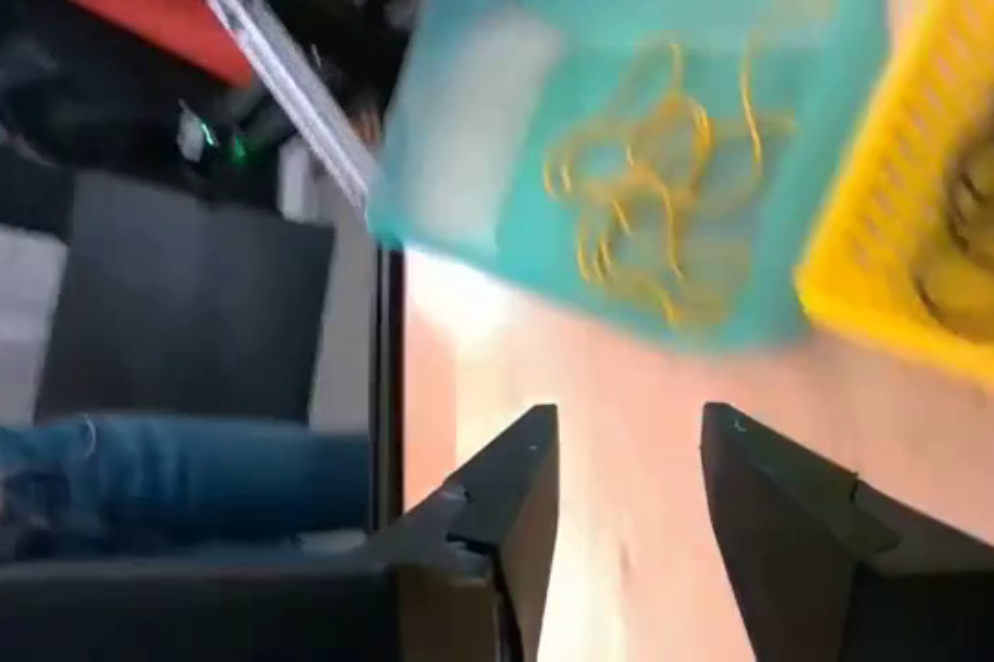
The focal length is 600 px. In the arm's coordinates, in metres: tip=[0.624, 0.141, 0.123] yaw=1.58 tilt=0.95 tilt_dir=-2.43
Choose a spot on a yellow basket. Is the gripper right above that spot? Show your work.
Yellow basket: at (972, 35)
Spot straight below the gripper: (841, 472)
Gap right in the image ~ 0.061 m
Gap up in the image ~ 0.098 m
Image right, in the arm's axes = (cos(yaw), sin(yaw)) = (cos(1.58), sin(1.58)) = (-0.009, 1.000)
Image up, in the arm's axes = (-sin(yaw), cos(yaw)) = (-1.000, -0.009)
Move = gap right * image right + gap up * image up = 0.061 * (-0.009, 1.000) + 0.098 * (-1.000, -0.009) = (-0.099, 0.060) m
Target = tip + move = (0.624, 0.141) + (-0.099, 0.060) = (0.525, 0.201) m
Distance to move = sqrt((-0.099)**2 + 0.060**2) = 0.116 m
Lined up (within 0.02 m)? 0.116 >= 0.02, so no
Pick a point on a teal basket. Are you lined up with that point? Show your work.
Teal basket: at (461, 203)
Spot straight below the gripper: (841, 472)
Gap right in the image ~ -0.149 m
Gap up in the image ~ 0.133 m
Image right, in the arm's axes = (cos(yaw), sin(yaw)) = (cos(1.58), sin(1.58)) = (-0.009, 1.000)
Image up, in the arm's axes = (-sin(yaw), cos(yaw)) = (-1.000, -0.009)
Move = gap right * image right + gap up * image up = -0.149 * (-0.009, 1.000) + 0.133 * (-1.000, -0.009) = (-0.132, -0.150) m
Target = tip + move = (0.624, 0.141) + (-0.132, -0.150) = (0.492, -0.009) m
Distance to move = sqrt((-0.132)**2 + (-0.150)**2) = 0.200 m
Lined up (within 0.02 m)? 0.200 >= 0.02, so no
